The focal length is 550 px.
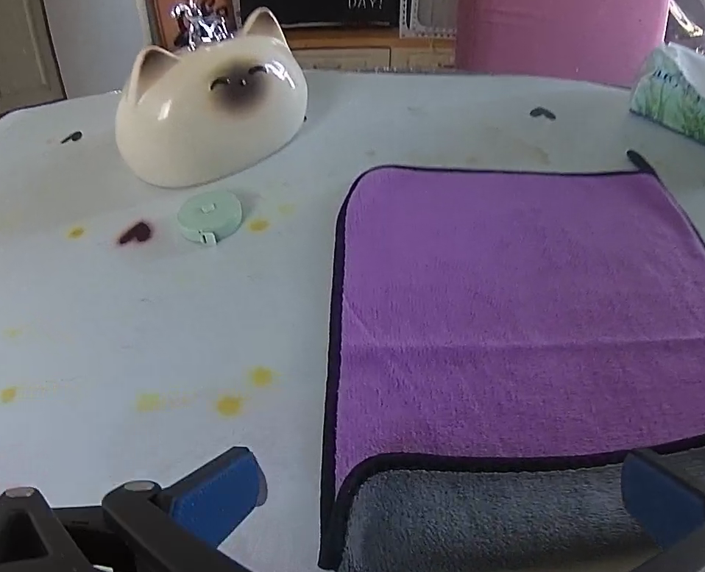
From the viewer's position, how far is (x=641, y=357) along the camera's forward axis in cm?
30.2

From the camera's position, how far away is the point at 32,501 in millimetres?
84

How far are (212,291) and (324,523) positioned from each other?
0.18 meters

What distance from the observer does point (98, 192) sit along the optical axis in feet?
1.47

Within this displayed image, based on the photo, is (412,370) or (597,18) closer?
(412,370)

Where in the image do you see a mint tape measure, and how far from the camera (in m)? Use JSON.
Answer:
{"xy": [210, 217], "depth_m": 0.397}

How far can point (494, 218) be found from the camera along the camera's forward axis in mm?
396

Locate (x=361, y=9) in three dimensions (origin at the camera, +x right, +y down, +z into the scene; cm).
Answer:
(0.2, -105.3, 190.4)

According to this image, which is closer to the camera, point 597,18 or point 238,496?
point 238,496

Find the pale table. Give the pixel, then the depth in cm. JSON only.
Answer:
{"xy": [74, 318], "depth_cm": 34.7}

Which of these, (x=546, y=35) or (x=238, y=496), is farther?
(x=546, y=35)

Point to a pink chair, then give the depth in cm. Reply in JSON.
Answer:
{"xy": [564, 2], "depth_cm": 153.5}

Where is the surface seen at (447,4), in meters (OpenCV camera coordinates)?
(0.310, -1.030, 1.787)

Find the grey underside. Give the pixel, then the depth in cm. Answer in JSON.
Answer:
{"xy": [486, 513], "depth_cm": 23.1}

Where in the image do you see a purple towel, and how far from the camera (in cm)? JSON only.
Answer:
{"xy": [530, 304], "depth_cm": 33.6}

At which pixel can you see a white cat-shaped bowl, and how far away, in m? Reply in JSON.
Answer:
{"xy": [210, 109], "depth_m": 0.406}

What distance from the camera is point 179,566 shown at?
0.07 metres

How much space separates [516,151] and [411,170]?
10.7cm

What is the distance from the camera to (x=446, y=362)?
0.31m

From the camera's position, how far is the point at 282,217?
411mm

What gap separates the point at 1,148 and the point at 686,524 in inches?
27.28

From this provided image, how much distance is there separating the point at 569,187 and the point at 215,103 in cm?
29.3

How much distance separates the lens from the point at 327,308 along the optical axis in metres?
0.34
